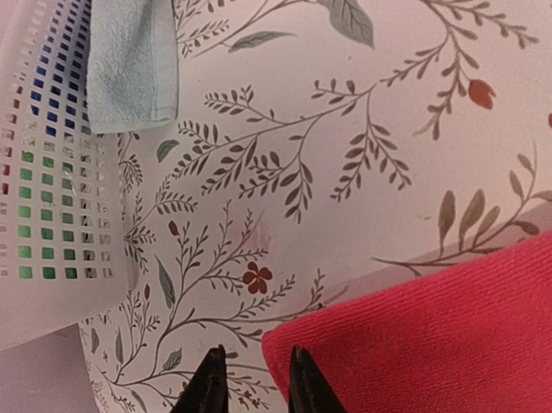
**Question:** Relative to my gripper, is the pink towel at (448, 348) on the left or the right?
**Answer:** right

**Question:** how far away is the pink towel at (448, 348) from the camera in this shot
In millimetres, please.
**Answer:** 71

